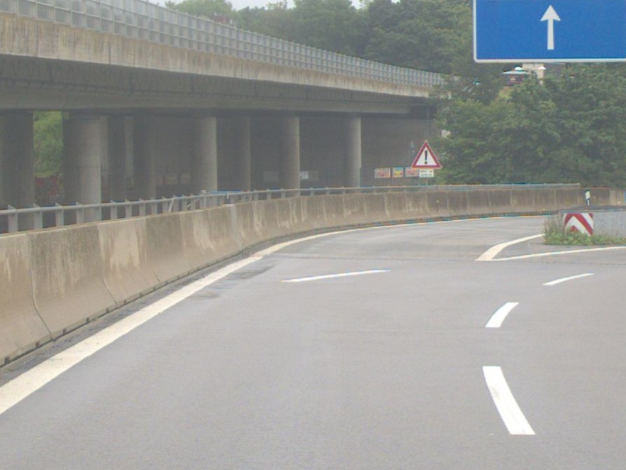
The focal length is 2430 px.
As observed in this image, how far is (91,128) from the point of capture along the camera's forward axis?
7937 cm

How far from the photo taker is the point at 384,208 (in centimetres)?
7963

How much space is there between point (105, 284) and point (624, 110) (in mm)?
45897

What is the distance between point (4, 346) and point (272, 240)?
3612 centimetres

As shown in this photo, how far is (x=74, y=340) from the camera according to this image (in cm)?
2275

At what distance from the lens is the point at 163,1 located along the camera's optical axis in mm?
62394

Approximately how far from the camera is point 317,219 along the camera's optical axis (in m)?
68.5

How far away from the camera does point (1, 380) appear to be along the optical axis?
18295 millimetres

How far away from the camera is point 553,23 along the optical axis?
7194 centimetres

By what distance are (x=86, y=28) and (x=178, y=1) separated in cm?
1846

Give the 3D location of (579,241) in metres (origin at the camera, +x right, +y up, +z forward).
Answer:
(6.87, -0.16, 62.57)

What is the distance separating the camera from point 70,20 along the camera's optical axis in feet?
152

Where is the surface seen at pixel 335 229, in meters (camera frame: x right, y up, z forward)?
(0.64, 0.15, 69.57)

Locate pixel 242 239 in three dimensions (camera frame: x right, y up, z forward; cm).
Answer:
(-139, -9, 4813)

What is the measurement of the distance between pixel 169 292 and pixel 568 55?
41.0 meters

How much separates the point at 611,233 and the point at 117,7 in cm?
1536

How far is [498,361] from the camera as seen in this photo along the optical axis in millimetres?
21316
